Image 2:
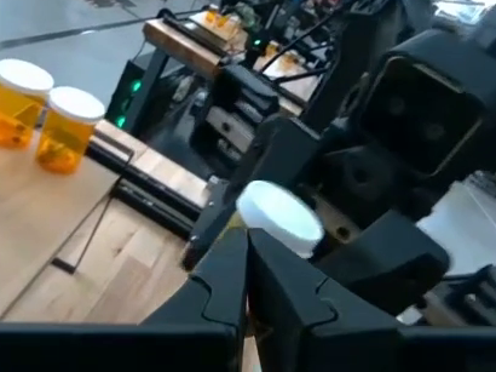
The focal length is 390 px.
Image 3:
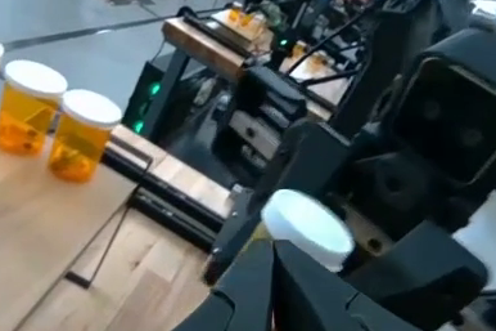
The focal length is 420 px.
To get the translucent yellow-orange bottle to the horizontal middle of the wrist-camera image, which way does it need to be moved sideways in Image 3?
right
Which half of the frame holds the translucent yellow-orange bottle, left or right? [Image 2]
left
